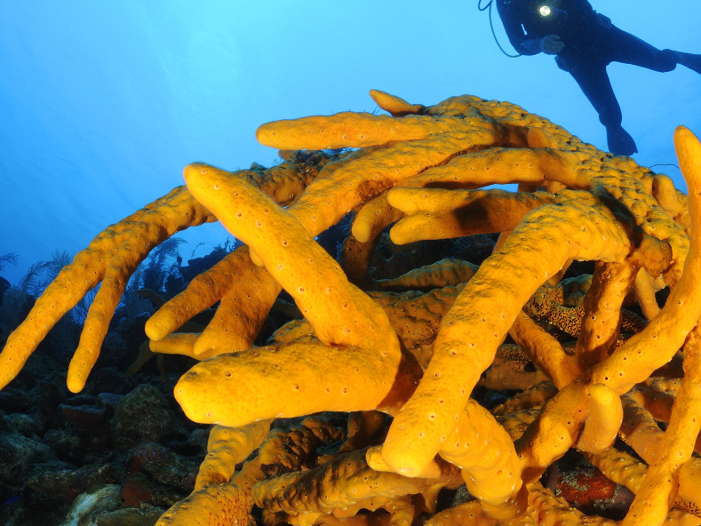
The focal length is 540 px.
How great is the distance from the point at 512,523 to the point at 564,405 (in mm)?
477

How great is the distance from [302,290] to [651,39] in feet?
227

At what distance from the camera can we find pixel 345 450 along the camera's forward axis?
1.92 meters

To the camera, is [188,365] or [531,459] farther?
[188,365]

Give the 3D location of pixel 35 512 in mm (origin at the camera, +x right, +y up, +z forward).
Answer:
(-1601, -1305, 3207)

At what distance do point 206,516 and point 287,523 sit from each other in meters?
0.65

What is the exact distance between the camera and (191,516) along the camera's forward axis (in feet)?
4.57

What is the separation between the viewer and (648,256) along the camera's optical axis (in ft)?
4.25

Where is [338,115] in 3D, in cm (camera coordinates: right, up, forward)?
(-2, 48, 176)

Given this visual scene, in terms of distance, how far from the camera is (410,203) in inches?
54.6

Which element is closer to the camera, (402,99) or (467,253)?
(402,99)

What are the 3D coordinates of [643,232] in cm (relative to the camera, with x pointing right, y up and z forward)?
(78, 8, 132)

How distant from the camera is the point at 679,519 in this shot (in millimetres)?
1374

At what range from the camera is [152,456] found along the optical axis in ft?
9.79

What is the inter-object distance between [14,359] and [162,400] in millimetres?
2048

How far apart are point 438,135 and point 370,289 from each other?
774 millimetres

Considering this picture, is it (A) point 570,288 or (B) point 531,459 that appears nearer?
(B) point 531,459

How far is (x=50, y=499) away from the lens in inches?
127

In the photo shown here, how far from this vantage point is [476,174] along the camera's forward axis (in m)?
1.64

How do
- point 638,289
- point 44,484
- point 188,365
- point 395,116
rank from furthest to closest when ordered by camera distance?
point 188,365 > point 44,484 > point 395,116 > point 638,289

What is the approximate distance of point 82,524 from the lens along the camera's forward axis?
2.61 m

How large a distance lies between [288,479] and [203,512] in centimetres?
34

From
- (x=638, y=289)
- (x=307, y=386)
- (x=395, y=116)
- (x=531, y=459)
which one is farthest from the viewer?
(x=395, y=116)
